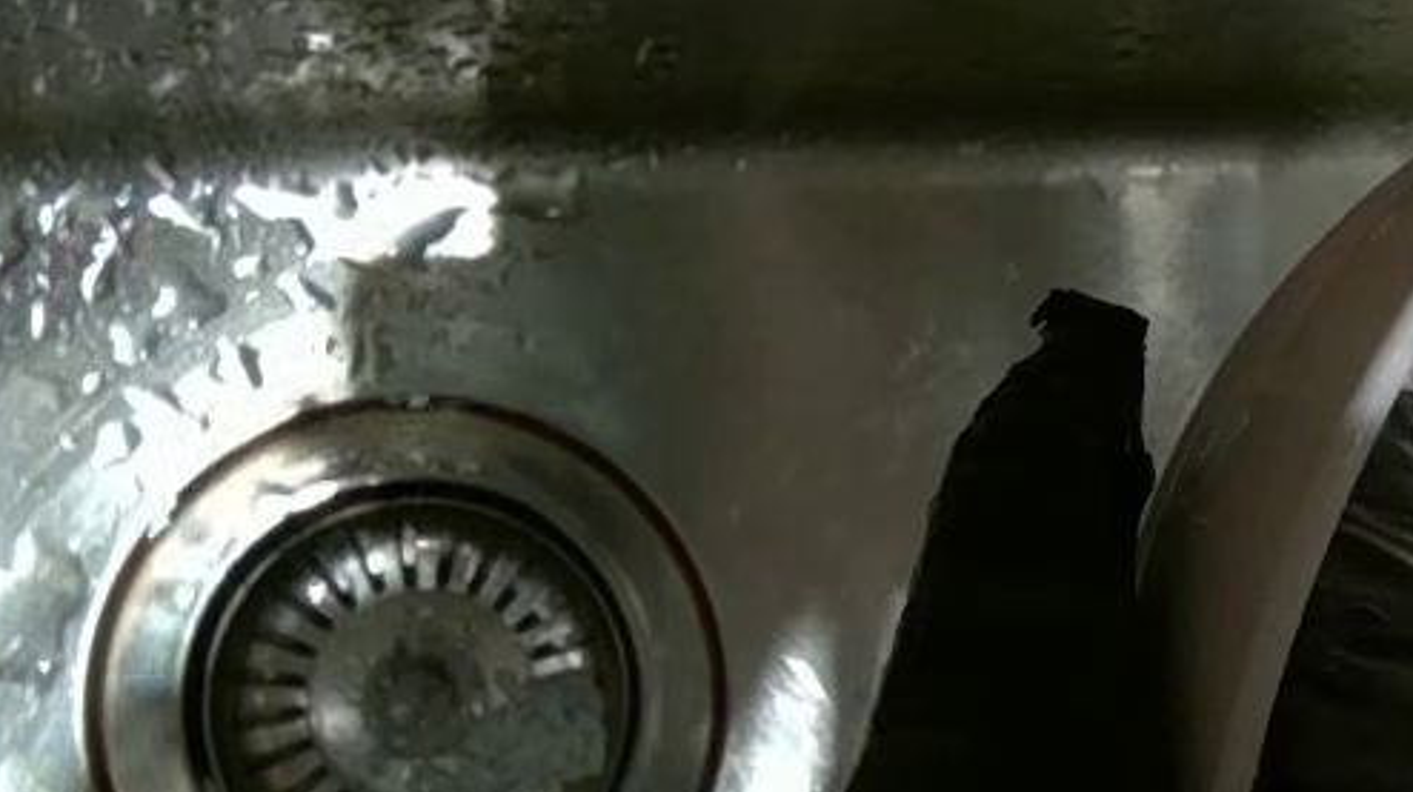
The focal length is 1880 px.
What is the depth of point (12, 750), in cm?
33.9
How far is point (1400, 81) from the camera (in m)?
0.366
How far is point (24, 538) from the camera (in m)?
0.337
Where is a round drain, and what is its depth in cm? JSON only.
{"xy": [399, 661], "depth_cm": 36.0}
